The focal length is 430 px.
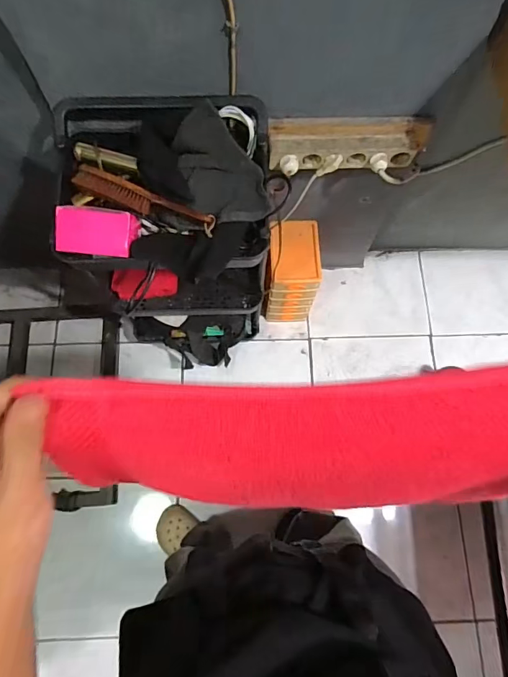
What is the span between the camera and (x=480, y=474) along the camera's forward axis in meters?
0.275

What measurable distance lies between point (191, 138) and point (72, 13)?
8.98 inches

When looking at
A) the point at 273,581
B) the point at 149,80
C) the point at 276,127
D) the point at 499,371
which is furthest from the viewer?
the point at 276,127

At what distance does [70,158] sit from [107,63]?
171 mm

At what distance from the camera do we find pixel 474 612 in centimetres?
113.7

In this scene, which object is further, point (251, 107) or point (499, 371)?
point (251, 107)

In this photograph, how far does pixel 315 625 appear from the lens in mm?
318

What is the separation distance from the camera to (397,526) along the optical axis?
1.199 meters

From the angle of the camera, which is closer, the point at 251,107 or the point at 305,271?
the point at 251,107

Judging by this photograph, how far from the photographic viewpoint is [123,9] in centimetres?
61.0

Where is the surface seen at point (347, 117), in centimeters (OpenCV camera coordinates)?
(17.8, -42.3, 82.2)

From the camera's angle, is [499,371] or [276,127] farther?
[276,127]

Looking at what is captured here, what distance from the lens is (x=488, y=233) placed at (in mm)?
1275

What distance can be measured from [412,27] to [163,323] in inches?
33.25

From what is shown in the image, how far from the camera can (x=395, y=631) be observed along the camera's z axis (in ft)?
1.171

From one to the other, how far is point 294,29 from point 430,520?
4.110 feet

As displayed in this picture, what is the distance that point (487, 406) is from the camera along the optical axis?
0.257m

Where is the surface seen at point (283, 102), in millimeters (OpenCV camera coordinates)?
(55, -444, 808)

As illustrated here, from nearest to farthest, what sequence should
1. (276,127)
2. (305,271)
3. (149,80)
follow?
(149,80) → (276,127) → (305,271)

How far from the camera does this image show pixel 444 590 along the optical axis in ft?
3.919

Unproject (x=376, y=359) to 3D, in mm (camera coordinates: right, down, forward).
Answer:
(382, 67, 1339)

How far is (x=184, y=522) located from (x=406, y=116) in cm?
107.1

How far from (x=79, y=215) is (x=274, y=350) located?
75.5cm
